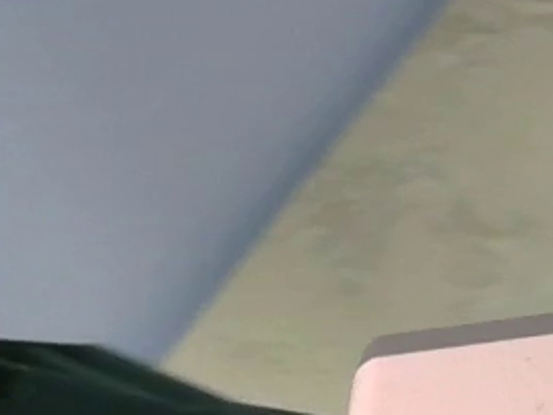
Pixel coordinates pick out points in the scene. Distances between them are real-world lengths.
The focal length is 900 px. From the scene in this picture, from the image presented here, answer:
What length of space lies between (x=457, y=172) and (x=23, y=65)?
11.25 inches

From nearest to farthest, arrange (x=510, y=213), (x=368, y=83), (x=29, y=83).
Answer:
1. (x=510, y=213)
2. (x=29, y=83)
3. (x=368, y=83)

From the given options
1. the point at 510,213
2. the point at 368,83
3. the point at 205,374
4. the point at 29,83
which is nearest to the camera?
the point at 510,213

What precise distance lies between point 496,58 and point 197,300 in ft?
0.997

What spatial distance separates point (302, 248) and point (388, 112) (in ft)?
0.416

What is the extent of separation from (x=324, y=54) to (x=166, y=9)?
0.133 m

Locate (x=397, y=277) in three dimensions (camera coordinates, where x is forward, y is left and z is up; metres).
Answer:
(0.627, -0.084, -0.048)

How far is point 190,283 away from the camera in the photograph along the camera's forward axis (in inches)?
29.38

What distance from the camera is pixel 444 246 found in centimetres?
61.4

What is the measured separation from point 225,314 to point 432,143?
206mm

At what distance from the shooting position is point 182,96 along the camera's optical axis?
0.687m

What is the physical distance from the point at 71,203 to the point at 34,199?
2.5cm

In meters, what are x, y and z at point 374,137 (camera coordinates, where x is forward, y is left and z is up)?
(0.713, -0.078, 0.054)

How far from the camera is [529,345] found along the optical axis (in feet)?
0.454

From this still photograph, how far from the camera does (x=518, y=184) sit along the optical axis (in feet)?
1.973

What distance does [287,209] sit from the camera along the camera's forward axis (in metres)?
0.730

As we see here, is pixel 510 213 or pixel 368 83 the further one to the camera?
pixel 368 83

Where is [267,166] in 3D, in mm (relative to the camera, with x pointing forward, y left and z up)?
(743, 4, 31)

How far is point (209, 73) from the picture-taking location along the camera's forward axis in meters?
0.692

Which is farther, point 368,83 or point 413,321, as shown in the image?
point 368,83

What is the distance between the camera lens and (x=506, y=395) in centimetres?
12.7

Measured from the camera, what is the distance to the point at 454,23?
72.3 cm
